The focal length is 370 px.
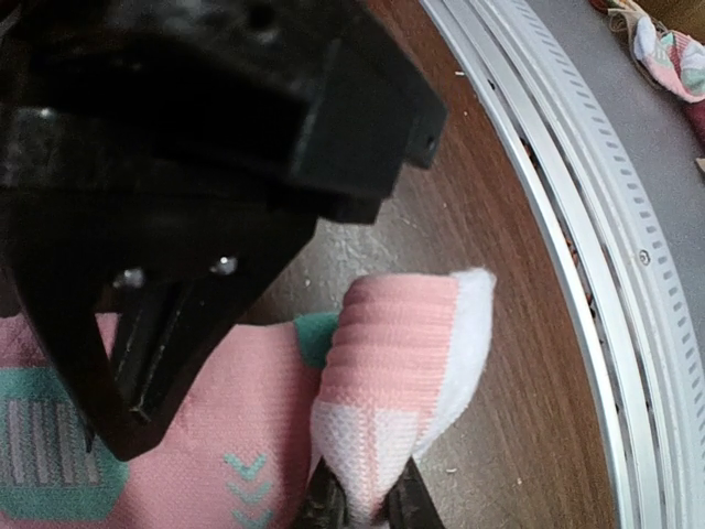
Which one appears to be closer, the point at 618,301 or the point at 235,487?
the point at 235,487

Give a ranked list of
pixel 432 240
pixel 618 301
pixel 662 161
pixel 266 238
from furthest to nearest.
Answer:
pixel 662 161
pixel 618 301
pixel 432 240
pixel 266 238

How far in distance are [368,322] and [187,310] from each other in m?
0.040

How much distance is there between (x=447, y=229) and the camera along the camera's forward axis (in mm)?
148

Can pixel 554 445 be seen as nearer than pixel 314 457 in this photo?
No

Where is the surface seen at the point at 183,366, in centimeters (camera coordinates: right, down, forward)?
(-4.1, 2.1, 7.8)

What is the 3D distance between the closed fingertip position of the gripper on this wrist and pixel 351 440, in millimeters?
27

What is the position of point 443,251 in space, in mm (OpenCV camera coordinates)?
(32, -9, 145)

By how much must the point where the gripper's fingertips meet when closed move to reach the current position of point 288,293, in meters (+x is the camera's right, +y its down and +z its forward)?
(-0.026, -0.047, 0.028)

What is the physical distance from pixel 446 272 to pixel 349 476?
0.297 feet

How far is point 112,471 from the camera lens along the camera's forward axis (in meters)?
0.079

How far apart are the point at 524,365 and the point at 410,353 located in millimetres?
85

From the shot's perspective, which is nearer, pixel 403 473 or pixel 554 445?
pixel 403 473

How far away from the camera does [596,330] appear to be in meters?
0.159

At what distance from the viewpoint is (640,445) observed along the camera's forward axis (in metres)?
0.148

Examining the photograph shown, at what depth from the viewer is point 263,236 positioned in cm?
6.8

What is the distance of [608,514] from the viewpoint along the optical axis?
5.21 inches

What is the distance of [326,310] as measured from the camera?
12.3 cm

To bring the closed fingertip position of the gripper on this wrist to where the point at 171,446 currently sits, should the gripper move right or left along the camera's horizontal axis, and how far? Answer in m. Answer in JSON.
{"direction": "left", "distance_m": 0.055}

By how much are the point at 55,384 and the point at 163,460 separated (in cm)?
3.9

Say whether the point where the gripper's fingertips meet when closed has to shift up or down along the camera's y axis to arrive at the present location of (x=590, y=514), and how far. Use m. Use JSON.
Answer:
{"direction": "down", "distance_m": 0.062}

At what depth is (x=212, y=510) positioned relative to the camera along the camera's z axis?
85 millimetres

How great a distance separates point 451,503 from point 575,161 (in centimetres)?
19.6

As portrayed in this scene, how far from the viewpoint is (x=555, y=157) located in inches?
7.41

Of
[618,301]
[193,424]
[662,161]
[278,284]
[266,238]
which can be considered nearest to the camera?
[266,238]

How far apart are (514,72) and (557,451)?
0.728 feet

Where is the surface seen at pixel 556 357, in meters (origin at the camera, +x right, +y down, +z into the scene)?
(0.087, 0.037, 0.147)
